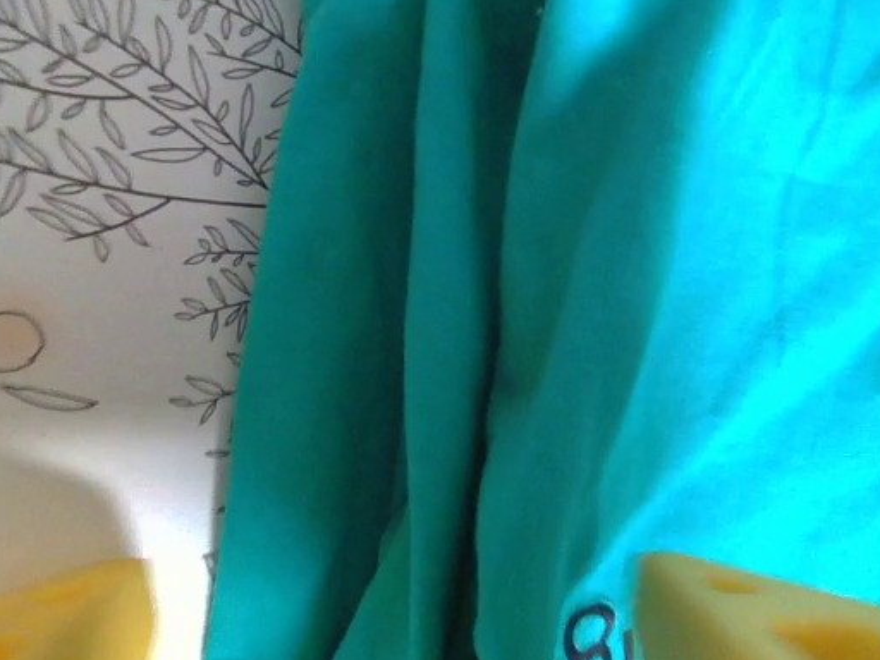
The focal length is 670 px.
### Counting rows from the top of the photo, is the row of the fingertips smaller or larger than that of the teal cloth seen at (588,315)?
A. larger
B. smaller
A

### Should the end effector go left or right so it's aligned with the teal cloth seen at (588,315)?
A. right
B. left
A

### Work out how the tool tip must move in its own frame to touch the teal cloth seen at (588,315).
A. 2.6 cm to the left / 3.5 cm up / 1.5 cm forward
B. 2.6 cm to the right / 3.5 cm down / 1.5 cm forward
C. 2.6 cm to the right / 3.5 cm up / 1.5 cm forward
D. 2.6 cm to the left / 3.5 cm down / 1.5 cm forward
C

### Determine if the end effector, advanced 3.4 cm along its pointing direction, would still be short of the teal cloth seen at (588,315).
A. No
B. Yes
A

